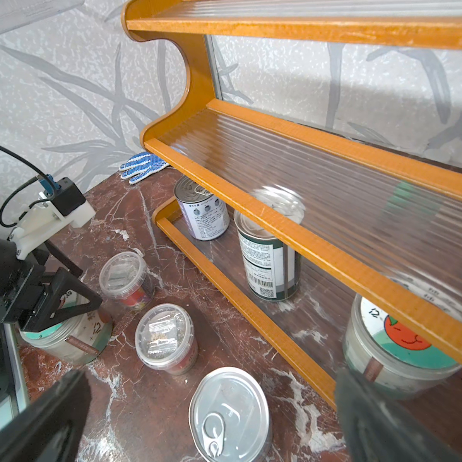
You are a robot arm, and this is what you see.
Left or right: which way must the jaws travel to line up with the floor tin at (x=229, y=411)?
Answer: right
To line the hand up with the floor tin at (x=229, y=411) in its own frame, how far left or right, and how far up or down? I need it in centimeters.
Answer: 1.6 cm right / 16.4 cm down
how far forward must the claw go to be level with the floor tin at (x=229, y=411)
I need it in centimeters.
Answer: ~8.9 cm
